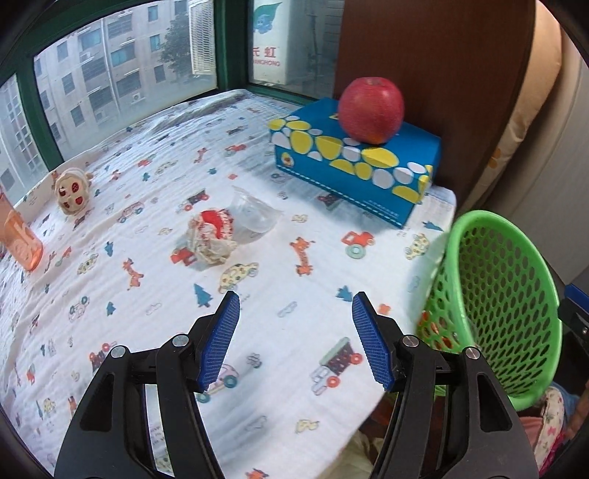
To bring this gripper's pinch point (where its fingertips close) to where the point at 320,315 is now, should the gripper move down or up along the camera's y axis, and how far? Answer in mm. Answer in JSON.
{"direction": "down", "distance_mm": 41}

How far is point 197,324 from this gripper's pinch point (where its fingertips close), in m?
0.062

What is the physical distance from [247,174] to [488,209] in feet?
2.686

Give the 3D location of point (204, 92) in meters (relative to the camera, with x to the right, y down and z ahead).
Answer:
(-0.311, -0.491, 0.603)

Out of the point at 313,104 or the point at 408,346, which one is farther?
the point at 313,104

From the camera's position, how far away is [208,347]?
73mm

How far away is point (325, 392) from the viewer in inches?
6.50

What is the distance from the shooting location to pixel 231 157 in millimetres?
377

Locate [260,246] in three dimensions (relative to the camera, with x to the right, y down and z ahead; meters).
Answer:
(-0.042, 0.010, 0.264)

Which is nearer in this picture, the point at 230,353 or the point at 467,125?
the point at 230,353

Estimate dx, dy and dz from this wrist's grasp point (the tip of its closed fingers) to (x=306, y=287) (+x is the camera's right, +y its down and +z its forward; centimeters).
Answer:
(1.1, 1.6, 10.1)

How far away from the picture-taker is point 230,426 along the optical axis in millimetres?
142

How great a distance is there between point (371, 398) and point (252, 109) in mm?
635

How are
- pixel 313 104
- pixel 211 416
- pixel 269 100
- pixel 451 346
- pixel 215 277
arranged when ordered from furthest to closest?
pixel 269 100 > pixel 313 104 > pixel 215 277 > pixel 451 346 > pixel 211 416

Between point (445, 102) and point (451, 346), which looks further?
point (445, 102)

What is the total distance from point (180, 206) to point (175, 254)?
8.4cm

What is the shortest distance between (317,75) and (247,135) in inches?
27.00

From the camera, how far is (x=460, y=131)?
256mm

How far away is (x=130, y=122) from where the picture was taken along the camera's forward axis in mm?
462

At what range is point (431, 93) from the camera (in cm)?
25.1

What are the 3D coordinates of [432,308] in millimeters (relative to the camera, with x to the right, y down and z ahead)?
(157, 81, 220)

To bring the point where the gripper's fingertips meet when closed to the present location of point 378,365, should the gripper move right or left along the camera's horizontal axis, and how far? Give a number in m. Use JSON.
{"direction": "right", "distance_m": 0.032}

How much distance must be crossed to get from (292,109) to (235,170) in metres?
0.299

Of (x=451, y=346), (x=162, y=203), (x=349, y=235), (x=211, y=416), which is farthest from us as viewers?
(x=162, y=203)

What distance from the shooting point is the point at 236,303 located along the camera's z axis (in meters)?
0.115

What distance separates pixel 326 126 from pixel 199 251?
0.225 metres

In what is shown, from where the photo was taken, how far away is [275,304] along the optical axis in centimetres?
22.0
